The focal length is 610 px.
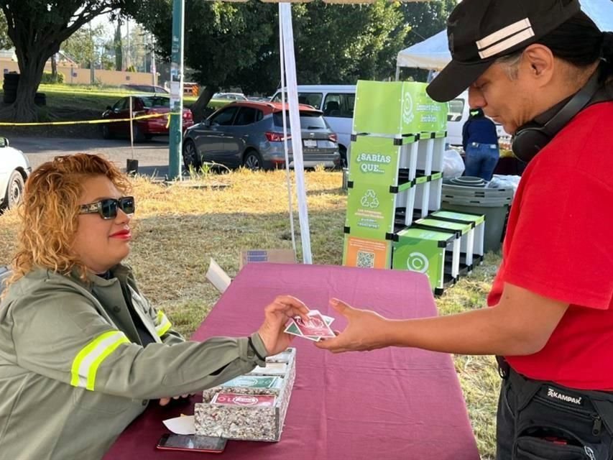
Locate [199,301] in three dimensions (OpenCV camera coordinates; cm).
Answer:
(-87, 58, 502)

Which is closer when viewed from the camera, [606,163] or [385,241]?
[606,163]

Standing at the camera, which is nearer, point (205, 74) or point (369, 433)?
point (369, 433)

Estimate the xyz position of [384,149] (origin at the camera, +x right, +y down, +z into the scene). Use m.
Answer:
(0.67, -0.68, 5.22)

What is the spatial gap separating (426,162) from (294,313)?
14.4 ft

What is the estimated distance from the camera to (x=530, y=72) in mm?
1231

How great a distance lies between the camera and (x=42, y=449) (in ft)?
5.10

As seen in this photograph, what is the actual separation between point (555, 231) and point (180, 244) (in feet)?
19.3

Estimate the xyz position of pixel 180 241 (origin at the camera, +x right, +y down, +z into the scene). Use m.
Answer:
(-1.40, 0.12, 6.82)

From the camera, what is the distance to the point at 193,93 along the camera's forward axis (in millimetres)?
44730

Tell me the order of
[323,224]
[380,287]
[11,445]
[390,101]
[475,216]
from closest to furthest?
[11,445] < [380,287] < [390,101] < [475,216] < [323,224]

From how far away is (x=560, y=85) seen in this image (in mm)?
1232

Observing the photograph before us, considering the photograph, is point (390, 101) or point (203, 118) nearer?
point (390, 101)

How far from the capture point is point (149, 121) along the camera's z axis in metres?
19.1

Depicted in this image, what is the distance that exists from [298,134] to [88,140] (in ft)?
52.4

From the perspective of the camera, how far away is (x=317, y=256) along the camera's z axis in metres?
6.42

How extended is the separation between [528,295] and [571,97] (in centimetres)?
41

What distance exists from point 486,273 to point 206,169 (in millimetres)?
6524

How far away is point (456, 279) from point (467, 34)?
4.75 metres

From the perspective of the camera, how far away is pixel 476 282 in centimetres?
582

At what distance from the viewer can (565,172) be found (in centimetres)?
111

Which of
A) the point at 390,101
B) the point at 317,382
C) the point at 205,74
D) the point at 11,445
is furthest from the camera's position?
the point at 205,74

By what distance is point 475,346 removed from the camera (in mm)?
1263
